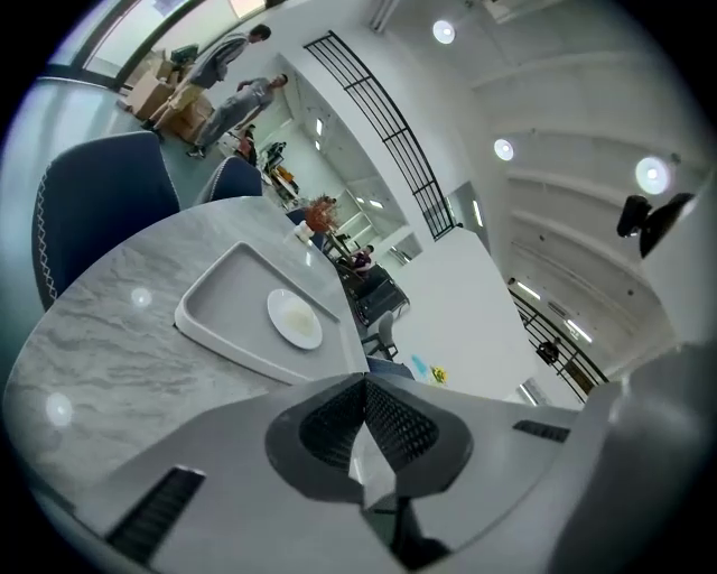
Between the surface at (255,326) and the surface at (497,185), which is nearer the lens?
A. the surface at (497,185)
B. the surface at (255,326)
B.

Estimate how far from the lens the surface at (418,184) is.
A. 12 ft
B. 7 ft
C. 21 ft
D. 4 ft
A.

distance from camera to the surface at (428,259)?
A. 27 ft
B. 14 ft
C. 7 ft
B.

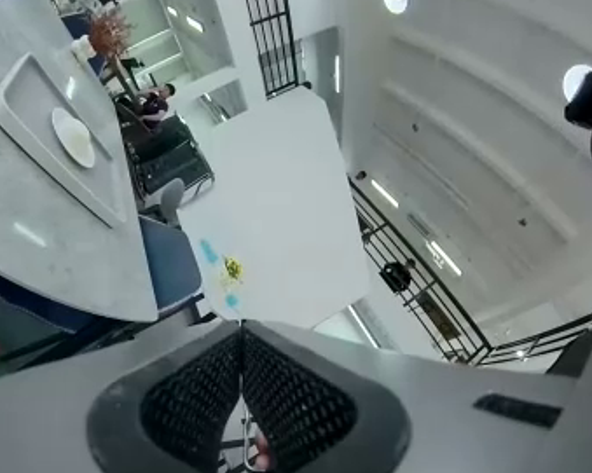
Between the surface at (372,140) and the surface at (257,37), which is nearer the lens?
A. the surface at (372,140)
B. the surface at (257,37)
B.

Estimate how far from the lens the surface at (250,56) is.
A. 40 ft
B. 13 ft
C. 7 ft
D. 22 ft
B.

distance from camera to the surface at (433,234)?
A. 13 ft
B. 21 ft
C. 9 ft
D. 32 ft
B.

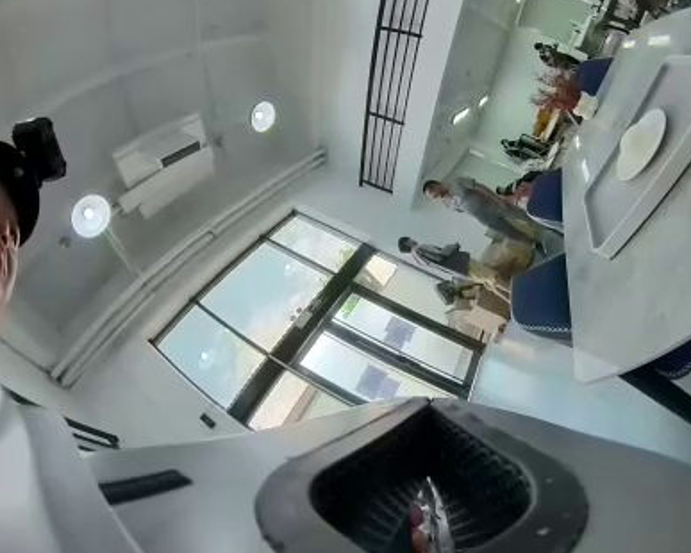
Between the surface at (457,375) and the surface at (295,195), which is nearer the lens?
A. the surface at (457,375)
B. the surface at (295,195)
A.

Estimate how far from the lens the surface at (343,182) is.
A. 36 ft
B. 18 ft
B.

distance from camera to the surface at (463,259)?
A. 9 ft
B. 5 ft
A.

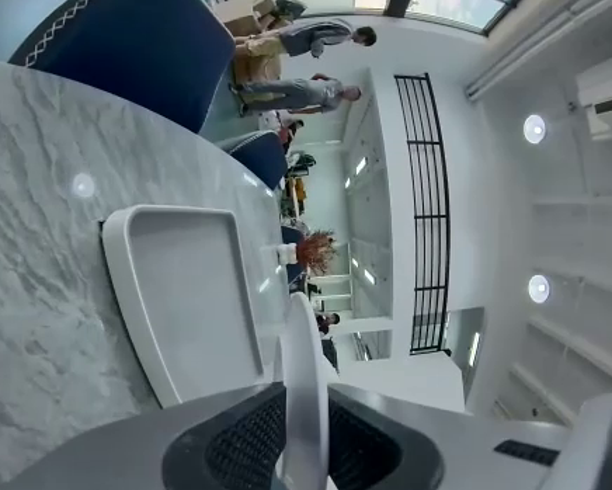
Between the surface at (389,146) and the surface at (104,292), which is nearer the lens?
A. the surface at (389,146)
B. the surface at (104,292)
B.

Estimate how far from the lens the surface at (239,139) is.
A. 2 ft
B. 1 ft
A.

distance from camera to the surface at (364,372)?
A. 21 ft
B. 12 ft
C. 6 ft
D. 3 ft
B.

